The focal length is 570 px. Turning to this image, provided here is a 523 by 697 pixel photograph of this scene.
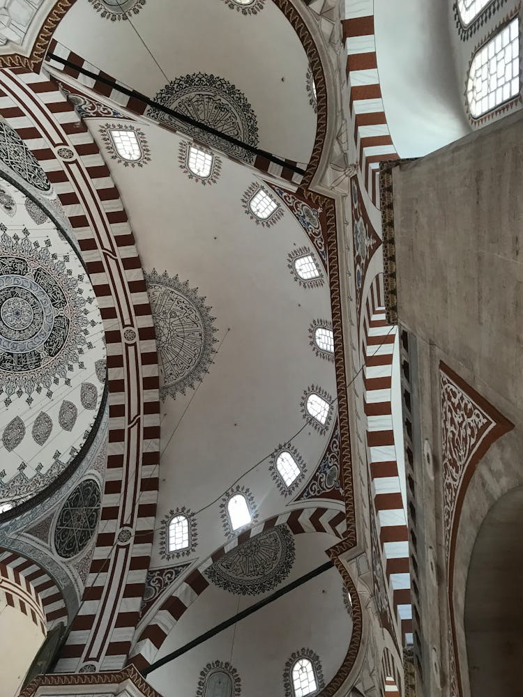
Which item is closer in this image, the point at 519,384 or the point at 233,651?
the point at 519,384

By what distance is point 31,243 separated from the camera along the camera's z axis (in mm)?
10117

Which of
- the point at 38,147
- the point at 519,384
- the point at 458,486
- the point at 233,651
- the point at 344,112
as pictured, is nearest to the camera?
the point at 519,384

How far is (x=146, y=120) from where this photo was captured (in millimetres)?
6602

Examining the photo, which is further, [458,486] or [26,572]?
[26,572]

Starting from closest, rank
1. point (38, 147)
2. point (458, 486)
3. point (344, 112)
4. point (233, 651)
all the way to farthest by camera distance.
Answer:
point (458, 486) < point (344, 112) < point (38, 147) < point (233, 651)

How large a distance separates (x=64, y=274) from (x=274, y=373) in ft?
13.9

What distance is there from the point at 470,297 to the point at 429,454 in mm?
1352

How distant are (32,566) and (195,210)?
20.5 feet

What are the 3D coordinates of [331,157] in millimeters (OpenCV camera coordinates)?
(721, -1970, 5848)

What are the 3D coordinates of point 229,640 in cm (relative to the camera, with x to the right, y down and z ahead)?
(-54, 496, 964)

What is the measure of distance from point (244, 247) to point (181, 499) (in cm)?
428

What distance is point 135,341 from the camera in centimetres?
961

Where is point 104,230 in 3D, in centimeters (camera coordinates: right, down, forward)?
(-243, -183, 880)

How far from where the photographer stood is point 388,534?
5.80 metres

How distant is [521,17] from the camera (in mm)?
2363

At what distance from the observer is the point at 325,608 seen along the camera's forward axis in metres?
9.66

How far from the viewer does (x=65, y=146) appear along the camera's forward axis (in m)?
7.81

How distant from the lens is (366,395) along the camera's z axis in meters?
6.17

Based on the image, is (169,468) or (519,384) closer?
(519,384)

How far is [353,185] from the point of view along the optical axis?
5695mm

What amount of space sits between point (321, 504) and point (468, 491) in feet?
16.5

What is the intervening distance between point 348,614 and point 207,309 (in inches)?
220
